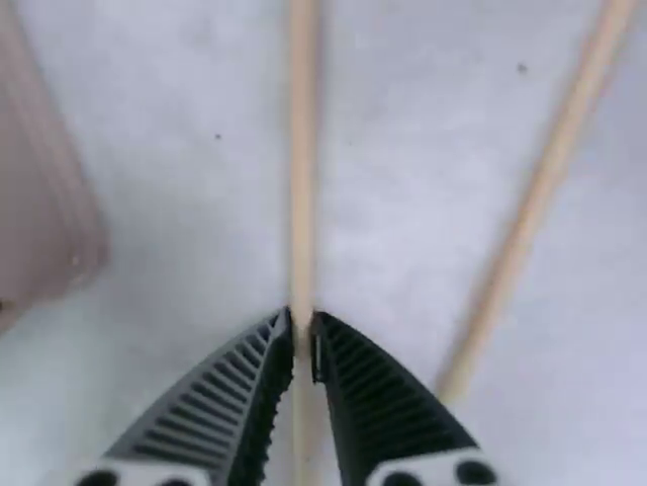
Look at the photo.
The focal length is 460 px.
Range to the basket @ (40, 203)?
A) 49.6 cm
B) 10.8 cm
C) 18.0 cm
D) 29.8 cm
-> B
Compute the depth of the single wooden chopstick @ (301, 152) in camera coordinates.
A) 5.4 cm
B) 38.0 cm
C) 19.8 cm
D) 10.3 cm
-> D
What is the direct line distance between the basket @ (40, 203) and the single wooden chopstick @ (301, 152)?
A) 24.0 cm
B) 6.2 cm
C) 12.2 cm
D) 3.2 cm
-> B
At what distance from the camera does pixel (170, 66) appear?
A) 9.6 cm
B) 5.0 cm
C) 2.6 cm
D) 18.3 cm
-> A
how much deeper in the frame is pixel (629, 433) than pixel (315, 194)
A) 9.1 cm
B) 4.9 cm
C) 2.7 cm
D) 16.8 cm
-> C
